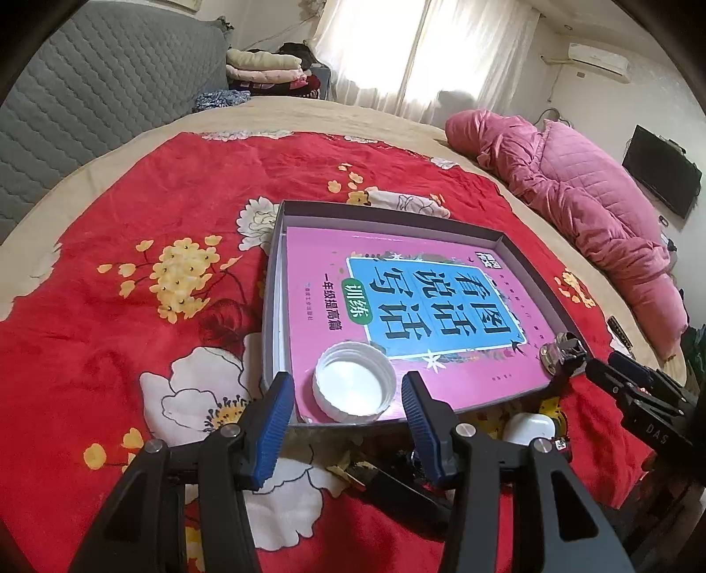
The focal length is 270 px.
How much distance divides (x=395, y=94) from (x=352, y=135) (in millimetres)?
2127

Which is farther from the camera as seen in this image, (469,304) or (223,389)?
(469,304)

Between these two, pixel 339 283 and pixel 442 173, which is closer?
pixel 339 283

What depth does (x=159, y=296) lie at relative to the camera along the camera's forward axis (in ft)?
0.597

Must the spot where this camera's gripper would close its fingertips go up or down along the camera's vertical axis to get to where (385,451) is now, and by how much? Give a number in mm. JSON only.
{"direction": "down", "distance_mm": 52}

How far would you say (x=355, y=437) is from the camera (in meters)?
0.141

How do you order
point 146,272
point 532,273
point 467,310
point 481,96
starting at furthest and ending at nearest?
point 481,96 > point 532,273 > point 467,310 > point 146,272

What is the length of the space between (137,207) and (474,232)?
44.0 cm

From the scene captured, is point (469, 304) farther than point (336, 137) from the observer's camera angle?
No

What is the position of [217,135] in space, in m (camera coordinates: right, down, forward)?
(-0.308, -0.404, 0.480)

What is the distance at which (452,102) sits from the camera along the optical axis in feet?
6.889

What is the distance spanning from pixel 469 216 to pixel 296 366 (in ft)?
1.358

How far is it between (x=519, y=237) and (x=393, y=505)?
49.7 cm

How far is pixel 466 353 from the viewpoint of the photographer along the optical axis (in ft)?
0.677

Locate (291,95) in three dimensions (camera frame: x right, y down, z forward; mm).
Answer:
(-381, -1386, 1326)

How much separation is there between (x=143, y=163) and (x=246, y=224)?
313mm

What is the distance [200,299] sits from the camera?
0.638 ft

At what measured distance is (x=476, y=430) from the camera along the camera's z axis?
71 mm

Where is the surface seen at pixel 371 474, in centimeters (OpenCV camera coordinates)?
(1.2, 9.0, 12.8)

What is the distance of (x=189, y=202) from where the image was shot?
0.889ft

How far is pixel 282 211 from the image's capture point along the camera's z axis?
0.256 metres

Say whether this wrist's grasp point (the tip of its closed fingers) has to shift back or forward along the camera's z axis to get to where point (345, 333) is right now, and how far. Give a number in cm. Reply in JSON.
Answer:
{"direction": "forward", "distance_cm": 6.7}

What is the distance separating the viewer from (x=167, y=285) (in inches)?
7.47

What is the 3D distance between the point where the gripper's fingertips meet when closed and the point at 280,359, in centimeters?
5.7

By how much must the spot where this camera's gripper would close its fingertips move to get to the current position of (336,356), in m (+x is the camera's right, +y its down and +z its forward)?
(-0.008, -0.005, 0.039)

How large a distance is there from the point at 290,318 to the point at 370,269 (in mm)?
97

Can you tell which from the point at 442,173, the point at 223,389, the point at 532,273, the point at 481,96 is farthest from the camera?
the point at 481,96
